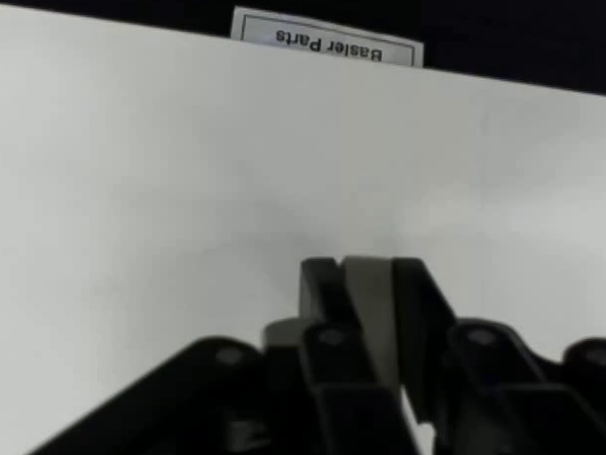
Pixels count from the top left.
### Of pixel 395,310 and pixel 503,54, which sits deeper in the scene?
Pixel 503,54.

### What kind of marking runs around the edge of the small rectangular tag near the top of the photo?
It has a thin dark border line around its edge.

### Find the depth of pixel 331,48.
About 33.1 centimetres.

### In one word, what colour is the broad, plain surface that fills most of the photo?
White

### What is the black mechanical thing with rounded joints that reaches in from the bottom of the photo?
a robot gripper

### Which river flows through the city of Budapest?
The Danube flows through Budapest.

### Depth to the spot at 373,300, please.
About 16.5 centimetres.

